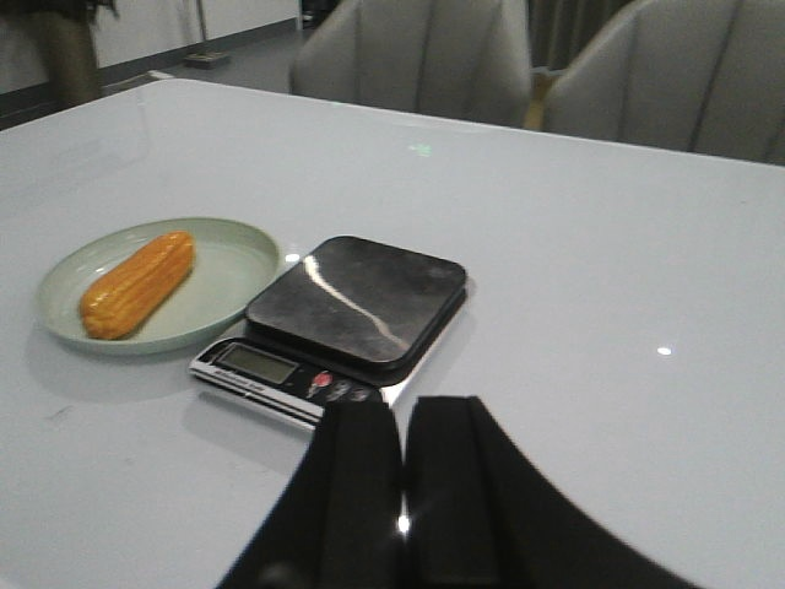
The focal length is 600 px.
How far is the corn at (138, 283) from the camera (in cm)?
49.3
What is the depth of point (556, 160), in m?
0.789
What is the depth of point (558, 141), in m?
0.844
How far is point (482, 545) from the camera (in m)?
0.078
